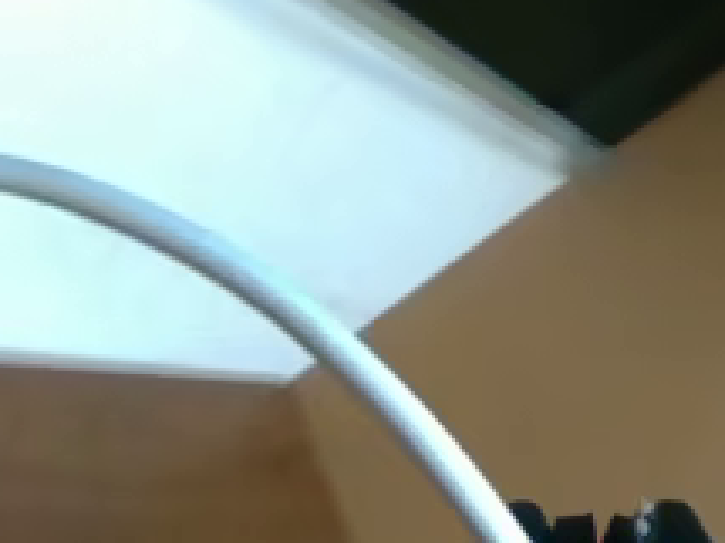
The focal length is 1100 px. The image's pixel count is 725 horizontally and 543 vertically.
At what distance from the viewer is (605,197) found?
40.00 inches

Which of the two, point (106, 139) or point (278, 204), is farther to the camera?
point (278, 204)

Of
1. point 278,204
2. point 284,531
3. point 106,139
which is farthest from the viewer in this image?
point 284,531

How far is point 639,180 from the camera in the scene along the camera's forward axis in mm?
999

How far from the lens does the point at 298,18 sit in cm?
69.1

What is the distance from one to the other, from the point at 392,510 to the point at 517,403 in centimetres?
16.2

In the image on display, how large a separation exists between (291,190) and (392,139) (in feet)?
0.278

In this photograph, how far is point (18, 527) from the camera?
2.658ft

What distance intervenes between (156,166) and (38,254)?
103 mm

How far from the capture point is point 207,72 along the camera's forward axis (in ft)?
2.290

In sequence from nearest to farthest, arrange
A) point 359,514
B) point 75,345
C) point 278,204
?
point 278,204, point 75,345, point 359,514

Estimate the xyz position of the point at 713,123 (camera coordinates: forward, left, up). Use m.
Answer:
(0.965, -0.321, 0.135)

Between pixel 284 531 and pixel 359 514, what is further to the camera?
pixel 359 514

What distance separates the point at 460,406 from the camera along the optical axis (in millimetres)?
1065

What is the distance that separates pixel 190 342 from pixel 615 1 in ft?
1.544

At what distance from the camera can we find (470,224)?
1.045m

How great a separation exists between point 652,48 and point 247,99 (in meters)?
0.440

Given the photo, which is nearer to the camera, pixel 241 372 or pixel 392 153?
pixel 392 153

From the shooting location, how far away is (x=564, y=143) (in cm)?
99.6

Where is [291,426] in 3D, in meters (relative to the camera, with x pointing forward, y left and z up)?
(1.132, 0.063, -0.150)

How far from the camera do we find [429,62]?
0.813 meters

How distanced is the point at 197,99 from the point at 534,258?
1.425 ft

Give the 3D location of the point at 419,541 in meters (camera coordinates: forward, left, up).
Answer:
(1.063, -0.058, -0.251)
